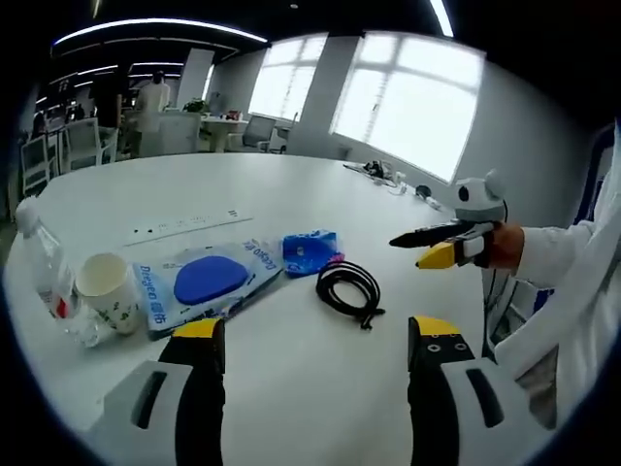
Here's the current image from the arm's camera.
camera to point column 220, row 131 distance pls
Roughly 272.0cm.
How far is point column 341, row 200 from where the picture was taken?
Roughly 72.3cm.
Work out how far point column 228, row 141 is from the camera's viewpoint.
Roughly 264.6cm.
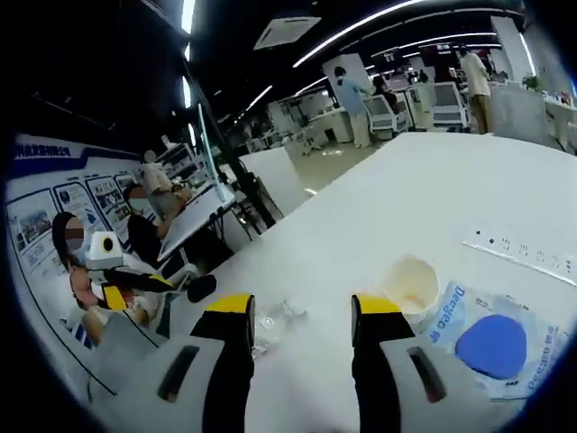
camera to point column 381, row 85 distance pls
Roughly 212.5cm.
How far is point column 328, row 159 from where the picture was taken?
Roughly 348.2cm.
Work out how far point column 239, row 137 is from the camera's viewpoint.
Roughly 479.0cm.
